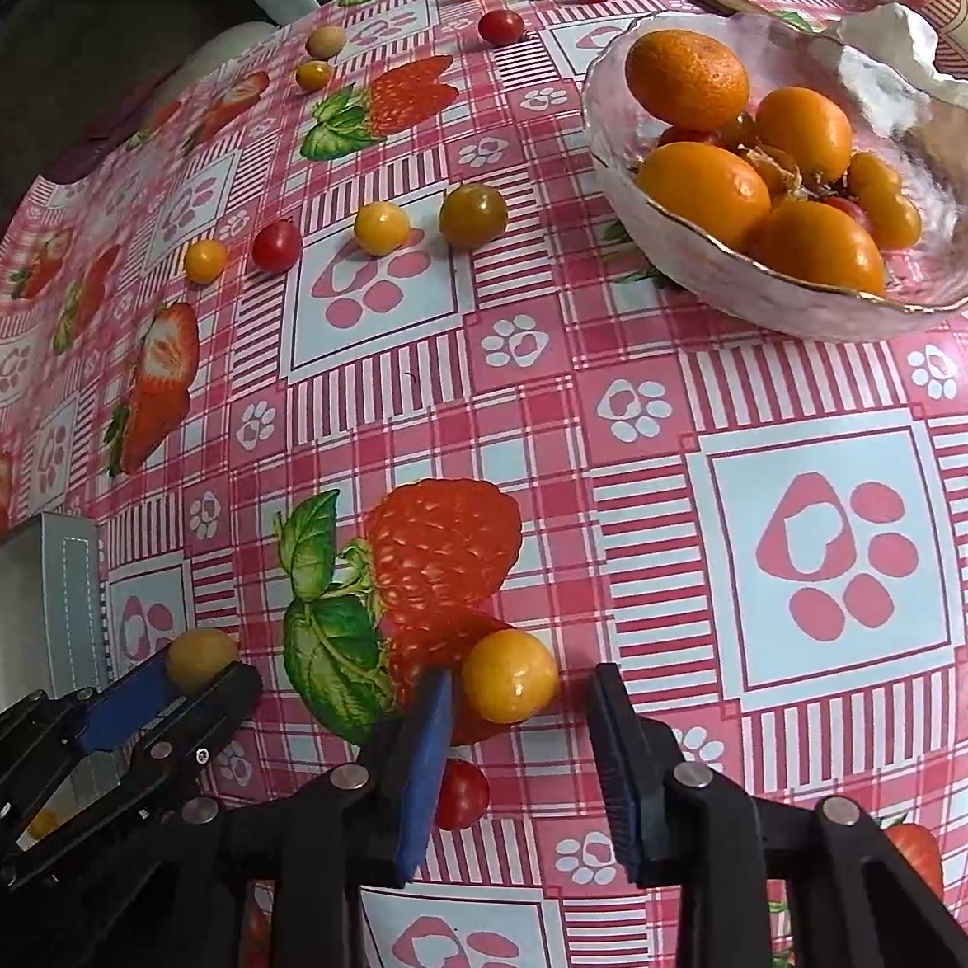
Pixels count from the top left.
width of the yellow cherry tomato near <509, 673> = 0.022 metres.
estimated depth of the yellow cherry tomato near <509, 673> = 0.114 metres.
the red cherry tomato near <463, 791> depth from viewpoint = 0.119 metres.
